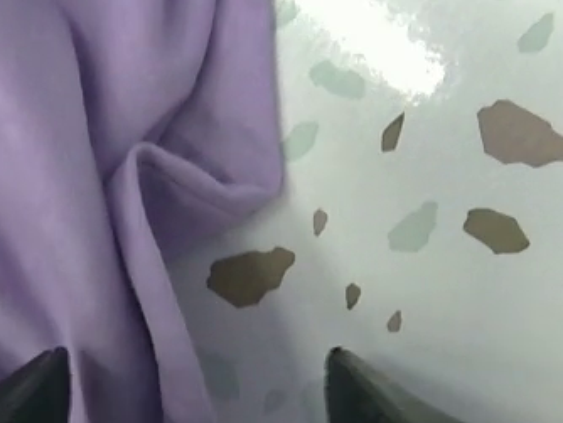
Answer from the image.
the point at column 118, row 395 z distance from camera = 5.6 in
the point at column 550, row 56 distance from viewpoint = 5.8 in
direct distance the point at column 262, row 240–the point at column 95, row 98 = 2.1 in
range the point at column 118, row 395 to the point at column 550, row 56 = 4.6 in
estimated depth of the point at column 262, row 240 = 6.7 in
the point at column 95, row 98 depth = 5.9 in
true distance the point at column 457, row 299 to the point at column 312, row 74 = 2.5 in
